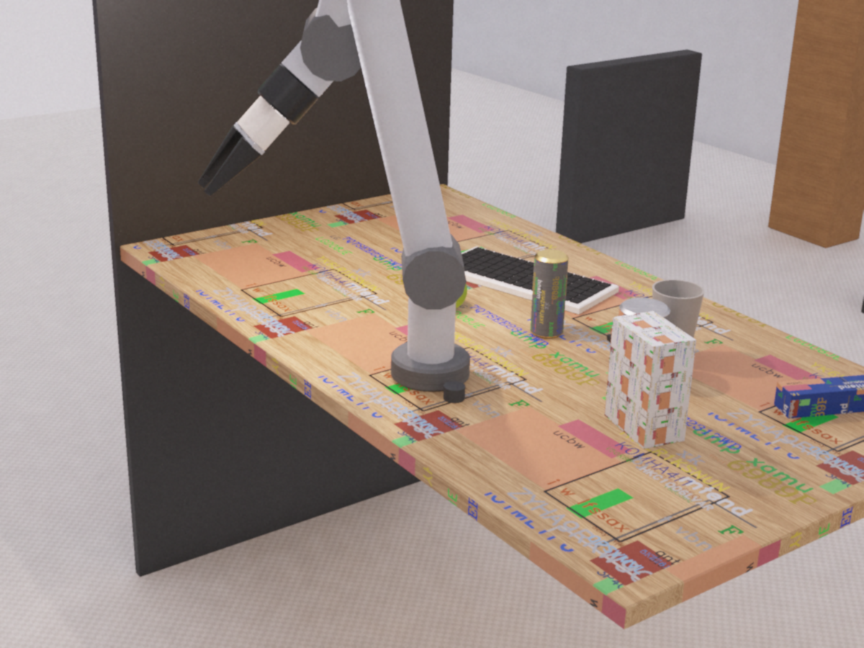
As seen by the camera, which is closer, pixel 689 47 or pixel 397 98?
pixel 397 98

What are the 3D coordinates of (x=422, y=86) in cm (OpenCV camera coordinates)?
(-2.0, -48.8, 267.5)

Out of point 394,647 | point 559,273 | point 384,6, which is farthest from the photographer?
point 394,647

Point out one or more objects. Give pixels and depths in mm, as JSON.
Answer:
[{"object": "keyboard", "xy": [520, 277], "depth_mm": 2252}, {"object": "cap", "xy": [453, 392], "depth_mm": 1834}]

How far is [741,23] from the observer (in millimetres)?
5566

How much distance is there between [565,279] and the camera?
6.648ft

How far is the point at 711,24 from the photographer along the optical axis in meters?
5.70

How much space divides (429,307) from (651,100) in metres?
2.95

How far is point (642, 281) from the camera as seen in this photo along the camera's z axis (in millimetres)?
2295

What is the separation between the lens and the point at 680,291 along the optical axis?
199.3 centimetres

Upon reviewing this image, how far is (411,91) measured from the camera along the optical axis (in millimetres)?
1728

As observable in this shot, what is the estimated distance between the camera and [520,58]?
6732mm

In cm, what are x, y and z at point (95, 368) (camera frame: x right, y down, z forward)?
(-92.4, 12.2, 357.5)

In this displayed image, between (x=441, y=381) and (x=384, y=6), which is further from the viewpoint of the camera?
(x=441, y=381)

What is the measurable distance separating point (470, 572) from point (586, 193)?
2111mm

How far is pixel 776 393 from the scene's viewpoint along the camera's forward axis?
6.078 feet

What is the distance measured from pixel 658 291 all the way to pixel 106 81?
1028 millimetres

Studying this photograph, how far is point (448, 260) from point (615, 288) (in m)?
0.52
